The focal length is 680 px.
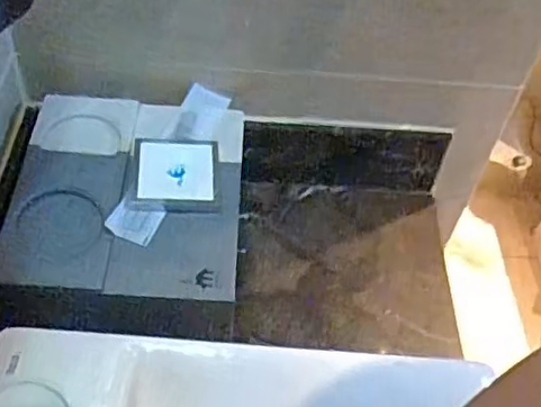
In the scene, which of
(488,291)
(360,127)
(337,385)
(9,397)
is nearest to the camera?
(9,397)

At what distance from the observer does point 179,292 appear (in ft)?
2.079

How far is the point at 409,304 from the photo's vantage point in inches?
33.10

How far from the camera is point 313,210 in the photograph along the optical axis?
938 millimetres

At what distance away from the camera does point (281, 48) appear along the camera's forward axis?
80.3 cm

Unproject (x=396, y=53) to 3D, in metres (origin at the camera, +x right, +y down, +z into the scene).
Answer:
(0.145, -0.173, 0.790)

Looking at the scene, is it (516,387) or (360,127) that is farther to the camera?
(360,127)

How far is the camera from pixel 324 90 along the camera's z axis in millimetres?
830

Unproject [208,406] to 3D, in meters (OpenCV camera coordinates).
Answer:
(-0.052, 0.169, 0.573)

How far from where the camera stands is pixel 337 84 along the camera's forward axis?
82.0 centimetres

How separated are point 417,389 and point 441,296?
280 mm

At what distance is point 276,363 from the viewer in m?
0.595

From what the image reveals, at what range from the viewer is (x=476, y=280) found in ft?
5.990

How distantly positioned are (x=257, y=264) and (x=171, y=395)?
0.263 meters

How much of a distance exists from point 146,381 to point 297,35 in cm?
42.4

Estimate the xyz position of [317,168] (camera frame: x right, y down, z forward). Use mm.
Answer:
(62, -46, 894)

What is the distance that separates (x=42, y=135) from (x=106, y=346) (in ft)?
0.887

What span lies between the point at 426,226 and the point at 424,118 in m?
0.153

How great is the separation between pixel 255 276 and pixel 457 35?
359 millimetres

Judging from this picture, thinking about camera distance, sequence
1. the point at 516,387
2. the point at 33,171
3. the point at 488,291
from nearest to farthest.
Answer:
the point at 516,387
the point at 33,171
the point at 488,291

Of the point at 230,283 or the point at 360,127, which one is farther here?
the point at 360,127

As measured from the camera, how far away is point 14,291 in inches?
24.07

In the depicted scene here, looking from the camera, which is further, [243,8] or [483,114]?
[483,114]
